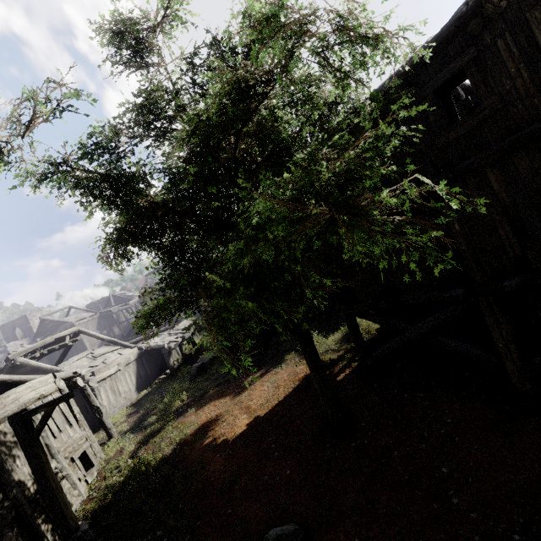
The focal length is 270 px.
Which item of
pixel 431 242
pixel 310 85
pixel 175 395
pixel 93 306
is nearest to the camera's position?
pixel 310 85

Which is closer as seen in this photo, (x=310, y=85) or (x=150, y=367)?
(x=310, y=85)

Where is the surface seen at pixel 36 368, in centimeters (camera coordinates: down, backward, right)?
(635, -1759, -1520)

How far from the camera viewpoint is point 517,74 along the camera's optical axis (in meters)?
5.26

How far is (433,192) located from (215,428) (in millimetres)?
12035

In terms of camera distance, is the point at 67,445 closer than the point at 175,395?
Yes

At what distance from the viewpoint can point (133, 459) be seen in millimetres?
12039

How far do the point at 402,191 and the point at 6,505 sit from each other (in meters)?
14.5

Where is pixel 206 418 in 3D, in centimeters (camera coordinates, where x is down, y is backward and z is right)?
(706, -1288, -304)

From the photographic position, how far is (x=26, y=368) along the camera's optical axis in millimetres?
17859

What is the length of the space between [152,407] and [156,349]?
8.10 m

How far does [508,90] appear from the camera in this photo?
213 inches

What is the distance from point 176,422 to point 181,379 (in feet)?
19.4

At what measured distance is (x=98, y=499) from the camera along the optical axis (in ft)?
33.8

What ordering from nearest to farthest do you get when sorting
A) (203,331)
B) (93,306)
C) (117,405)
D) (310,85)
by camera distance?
(310,85), (117,405), (203,331), (93,306)

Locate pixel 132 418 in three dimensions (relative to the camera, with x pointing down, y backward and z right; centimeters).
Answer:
(905, -1650, -843)

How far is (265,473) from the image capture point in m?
8.24

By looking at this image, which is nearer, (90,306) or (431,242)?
(431,242)

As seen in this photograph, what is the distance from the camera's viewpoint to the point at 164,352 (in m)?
22.0

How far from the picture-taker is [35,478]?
7129 mm

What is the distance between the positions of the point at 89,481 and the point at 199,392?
6023 millimetres

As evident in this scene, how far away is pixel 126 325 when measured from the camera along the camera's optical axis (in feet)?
163

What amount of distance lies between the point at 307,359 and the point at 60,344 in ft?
66.8
